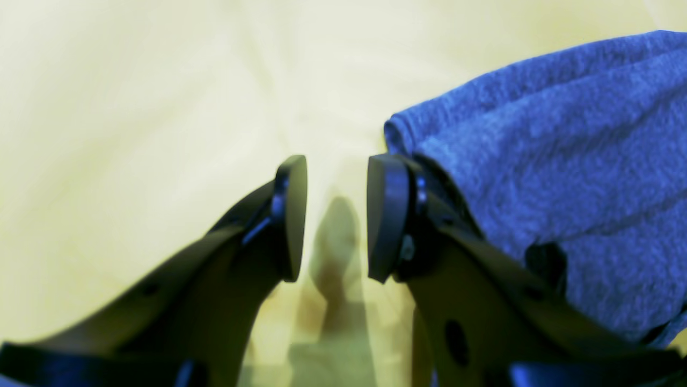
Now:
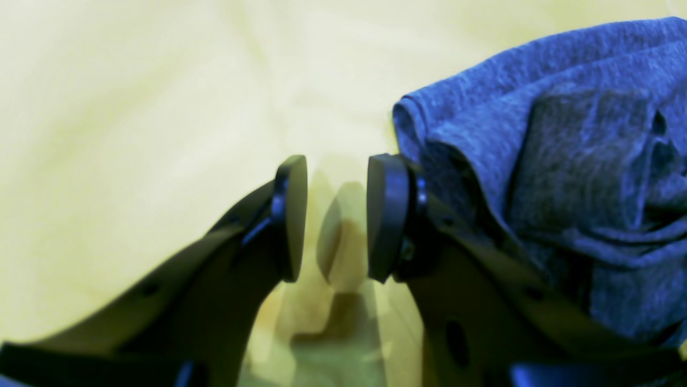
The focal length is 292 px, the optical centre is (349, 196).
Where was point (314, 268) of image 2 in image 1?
[312, 269]
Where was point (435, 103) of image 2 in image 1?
[421, 121]
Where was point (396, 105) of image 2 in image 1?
[386, 123]
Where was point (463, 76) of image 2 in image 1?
[447, 97]
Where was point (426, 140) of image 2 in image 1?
[413, 152]
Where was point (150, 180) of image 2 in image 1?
[167, 189]
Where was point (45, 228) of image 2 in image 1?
[75, 231]
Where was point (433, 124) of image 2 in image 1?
[420, 139]
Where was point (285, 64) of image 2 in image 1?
[288, 87]
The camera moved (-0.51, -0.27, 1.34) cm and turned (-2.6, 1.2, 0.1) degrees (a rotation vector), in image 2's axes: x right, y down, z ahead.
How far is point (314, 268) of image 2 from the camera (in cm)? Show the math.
Same point in image 1: (312, 269)
Lens distortion: small
Corrected for the turn = (312, 269) rotated by (2.6, -1.2, -0.1) degrees = (306, 255)
Parallax in y = 255 - 268 = -13 px
Pixels from centre = 255 - 196 = 59 px
Depth = (focal length * move down - pixels from centre * move ahead) / parallax = (292 * (-0.27) - 59 * 1.34) / (-13) = (-78.84 - 79.06) / (-13) = -157.9 / (-13) = 12.1 cm
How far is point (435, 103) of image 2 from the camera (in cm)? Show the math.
Same point in image 1: (421, 121)
Lens distortion: small
Corrected for the turn = (421, 121) rotated by (2.6, -1.2, -0.1) degrees = (415, 107)
Parallax in x = 415 - 435 = -20 px
Pixels from centre = 415 - 349 = 66 px
Depth = (focal length * move right - pixels from centre * move ahead) / parallax = (292 * (-0.51) - 66 * 1.34) / (-20) = (-148.92 - 88.44) / (-20) = -237.36 / (-20) = 11.9 cm
